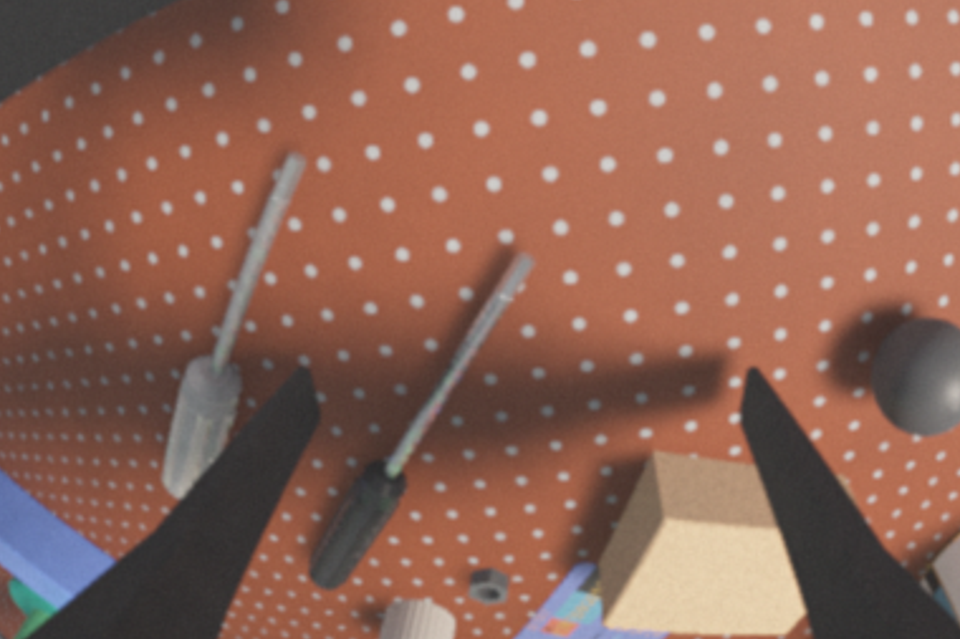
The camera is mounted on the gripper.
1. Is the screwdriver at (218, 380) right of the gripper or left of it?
Left.
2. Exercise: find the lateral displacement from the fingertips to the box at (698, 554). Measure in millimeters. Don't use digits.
Forty-five millimetres right.
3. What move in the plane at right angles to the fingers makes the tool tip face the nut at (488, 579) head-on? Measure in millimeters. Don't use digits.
Fourteen millimetres left, then eighty millimetres down.
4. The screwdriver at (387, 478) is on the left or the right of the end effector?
Left.
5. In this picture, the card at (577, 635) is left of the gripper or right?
Right.
